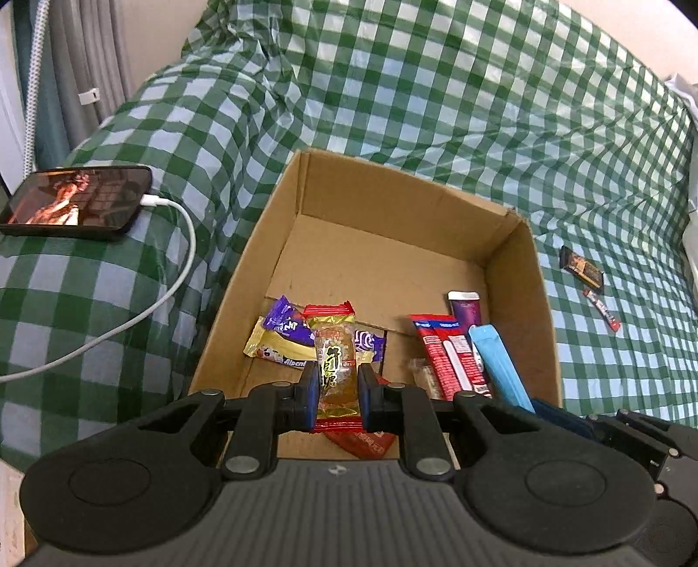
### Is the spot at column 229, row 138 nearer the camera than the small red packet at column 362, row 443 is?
no

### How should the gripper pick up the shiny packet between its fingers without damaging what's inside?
Close gently and lift slowly.

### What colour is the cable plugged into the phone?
The cable is white.

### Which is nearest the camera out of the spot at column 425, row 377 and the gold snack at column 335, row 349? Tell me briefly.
It looks like the gold snack is nearer.

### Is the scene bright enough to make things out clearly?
Yes, it's well lit.

